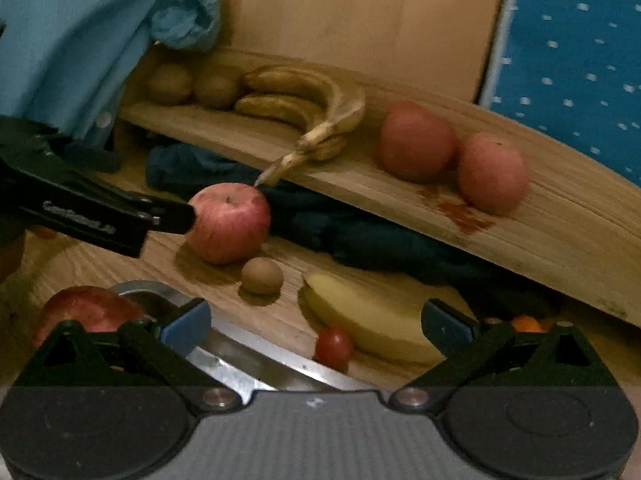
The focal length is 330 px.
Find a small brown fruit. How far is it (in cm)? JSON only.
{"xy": [262, 276], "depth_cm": 21.9}
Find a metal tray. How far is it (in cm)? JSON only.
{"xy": [233, 358], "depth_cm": 17.6}
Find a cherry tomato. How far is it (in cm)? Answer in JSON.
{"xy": [334, 347], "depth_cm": 18.0}
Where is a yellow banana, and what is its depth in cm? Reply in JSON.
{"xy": [370, 324], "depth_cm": 18.8}
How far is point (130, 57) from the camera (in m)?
0.297
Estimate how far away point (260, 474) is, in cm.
3.6
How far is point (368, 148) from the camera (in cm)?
29.3
